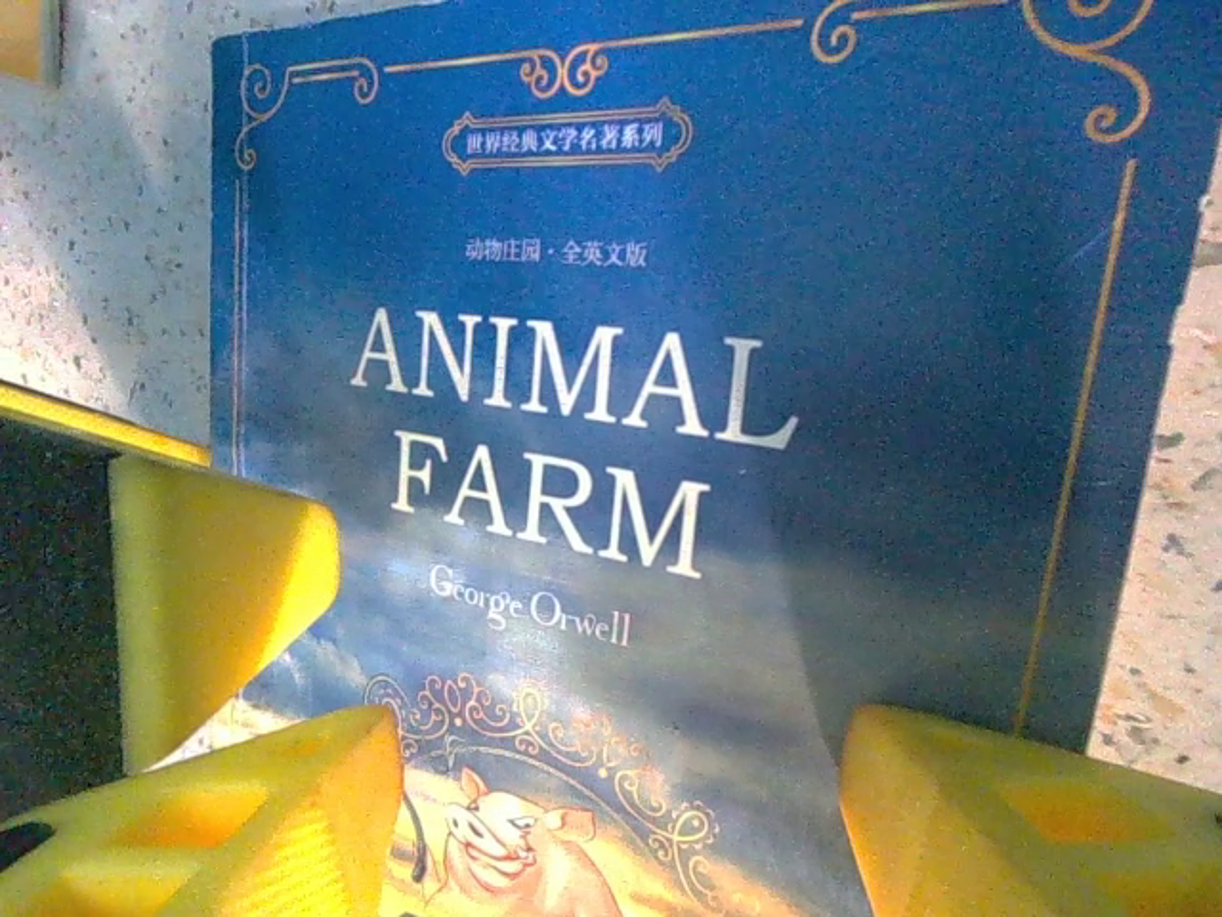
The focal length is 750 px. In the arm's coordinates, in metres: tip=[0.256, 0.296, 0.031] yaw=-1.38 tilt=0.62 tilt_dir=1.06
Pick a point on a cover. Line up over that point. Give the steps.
Cover: at (631, 344)
Going straight down, the gripper lands at: (668, 707)
Offset right in the image: about -0.003 m
Offset up in the image: about 0.051 m
Image right, in the arm's axes = (cos(yaw), sin(yaw)) = (cos(-1.38), sin(-1.38)) = (0.190, -0.982)
Image up, in the arm's axes = (-sin(yaw), cos(yaw)) = (0.982, 0.190)
Move = offset right * image right + offset up * image up = -0.003 * (0.190, -0.982) + 0.051 * (0.982, 0.190) = (0.050, 0.013) m
Target = tip + move = (0.256, 0.296) + (0.050, 0.013) = (0.306, 0.309) m
Length of the move = sqrt(0.050^2 + 0.013^2) = 0.052 m
Lined up to begin with (within 0.02 m)? 0.052 >= 0.02, so no
